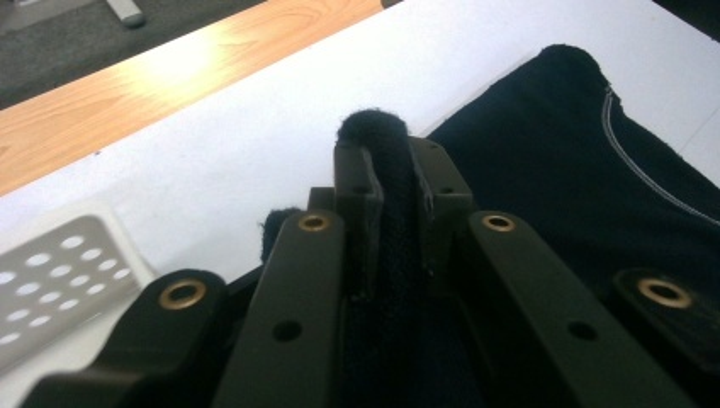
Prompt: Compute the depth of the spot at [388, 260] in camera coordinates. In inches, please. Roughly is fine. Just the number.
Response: 4

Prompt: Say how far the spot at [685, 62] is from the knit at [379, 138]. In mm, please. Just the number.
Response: 478

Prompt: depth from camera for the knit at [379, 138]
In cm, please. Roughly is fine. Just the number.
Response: 11

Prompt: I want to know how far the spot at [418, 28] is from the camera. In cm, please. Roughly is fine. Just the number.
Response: 38

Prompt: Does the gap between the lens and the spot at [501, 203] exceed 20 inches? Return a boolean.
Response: false

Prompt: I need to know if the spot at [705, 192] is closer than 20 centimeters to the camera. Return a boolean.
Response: false

